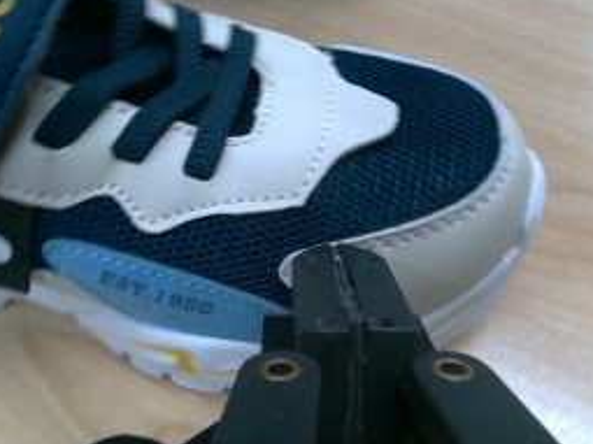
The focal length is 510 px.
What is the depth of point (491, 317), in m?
0.140
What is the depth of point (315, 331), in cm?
7.5
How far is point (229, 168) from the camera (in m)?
0.119
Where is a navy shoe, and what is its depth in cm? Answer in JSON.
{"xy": [84, 149], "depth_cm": 11.9}
